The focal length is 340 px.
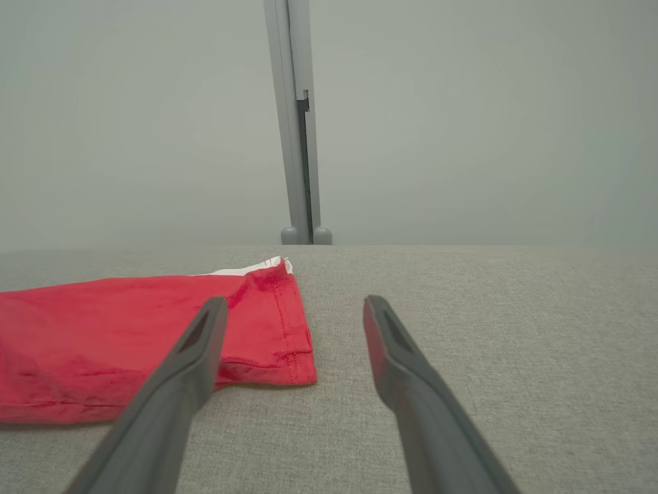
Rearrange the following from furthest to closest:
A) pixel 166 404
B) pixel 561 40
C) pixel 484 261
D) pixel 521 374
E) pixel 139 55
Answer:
1. pixel 139 55
2. pixel 561 40
3. pixel 484 261
4. pixel 521 374
5. pixel 166 404

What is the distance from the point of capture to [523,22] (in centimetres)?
54.8

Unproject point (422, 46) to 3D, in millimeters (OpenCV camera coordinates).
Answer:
(145, -316, 573)

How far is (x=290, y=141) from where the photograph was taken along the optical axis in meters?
0.668

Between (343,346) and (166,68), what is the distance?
628 millimetres

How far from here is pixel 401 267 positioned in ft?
1.187

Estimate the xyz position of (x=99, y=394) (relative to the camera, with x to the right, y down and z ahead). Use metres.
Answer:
(-0.134, 0.086, 0.176)

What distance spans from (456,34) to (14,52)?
0.822 metres

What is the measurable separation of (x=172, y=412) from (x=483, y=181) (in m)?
0.698

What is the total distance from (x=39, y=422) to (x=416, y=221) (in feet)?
2.182

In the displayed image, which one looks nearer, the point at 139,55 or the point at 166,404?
the point at 166,404

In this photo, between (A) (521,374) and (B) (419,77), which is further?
(B) (419,77)

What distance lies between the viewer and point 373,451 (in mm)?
183

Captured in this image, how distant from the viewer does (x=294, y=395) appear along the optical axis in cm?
21.2

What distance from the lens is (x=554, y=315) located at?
0.286 meters

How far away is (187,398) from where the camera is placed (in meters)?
0.069

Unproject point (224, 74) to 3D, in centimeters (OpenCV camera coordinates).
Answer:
(-19.1, -31.3, 61.7)

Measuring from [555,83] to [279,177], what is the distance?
485mm

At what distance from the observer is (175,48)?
0.600 meters

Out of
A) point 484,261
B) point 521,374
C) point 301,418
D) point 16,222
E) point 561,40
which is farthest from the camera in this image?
point 16,222

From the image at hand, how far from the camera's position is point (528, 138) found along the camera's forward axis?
0.625 meters

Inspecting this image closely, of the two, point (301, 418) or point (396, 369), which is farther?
point (301, 418)

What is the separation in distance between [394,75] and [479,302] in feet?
1.456
